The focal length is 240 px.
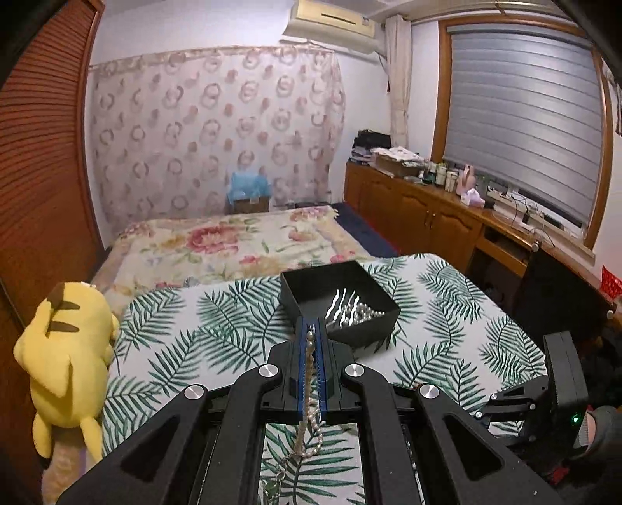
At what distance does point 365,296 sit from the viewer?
36.7 cm

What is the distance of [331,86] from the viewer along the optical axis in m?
1.76

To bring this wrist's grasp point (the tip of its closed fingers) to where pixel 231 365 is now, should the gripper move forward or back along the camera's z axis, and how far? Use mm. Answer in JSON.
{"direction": "forward", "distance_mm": 138}

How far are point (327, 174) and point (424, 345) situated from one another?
6.909 feet

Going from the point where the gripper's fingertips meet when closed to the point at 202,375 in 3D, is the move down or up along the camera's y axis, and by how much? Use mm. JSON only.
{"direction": "down", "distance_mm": 101}

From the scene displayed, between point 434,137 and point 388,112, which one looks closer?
point 434,137

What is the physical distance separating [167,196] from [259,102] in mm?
1125

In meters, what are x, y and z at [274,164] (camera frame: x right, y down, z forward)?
(-0.323, -0.901, 2.009)

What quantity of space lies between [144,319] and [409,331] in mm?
417

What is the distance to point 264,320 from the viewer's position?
0.34 m

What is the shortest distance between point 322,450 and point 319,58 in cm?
247.5

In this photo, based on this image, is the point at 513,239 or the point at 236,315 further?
the point at 513,239

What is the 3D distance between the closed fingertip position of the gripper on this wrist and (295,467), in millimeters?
167

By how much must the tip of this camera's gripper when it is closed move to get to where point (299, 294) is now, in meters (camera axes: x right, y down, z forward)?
(-0.017, 0.012, 0.238)

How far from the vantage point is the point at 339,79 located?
1.74 meters

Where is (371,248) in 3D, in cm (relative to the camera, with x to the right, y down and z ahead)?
(30.2, -7.7, 115.8)

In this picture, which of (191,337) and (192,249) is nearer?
(191,337)

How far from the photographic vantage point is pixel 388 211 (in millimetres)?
1844

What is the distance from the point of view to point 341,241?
1.21 metres

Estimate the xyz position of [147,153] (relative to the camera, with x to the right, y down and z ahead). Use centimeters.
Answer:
(-135.0, -91.6, 147.9)

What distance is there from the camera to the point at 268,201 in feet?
6.52

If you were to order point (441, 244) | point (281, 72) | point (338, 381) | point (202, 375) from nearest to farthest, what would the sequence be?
point (338, 381) < point (202, 375) < point (441, 244) < point (281, 72)

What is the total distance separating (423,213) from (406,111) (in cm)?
114.1

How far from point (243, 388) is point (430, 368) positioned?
29.6 centimetres

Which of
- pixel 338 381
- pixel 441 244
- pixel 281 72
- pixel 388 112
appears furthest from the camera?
pixel 388 112

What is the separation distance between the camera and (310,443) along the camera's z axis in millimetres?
194

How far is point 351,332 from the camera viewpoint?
275 mm
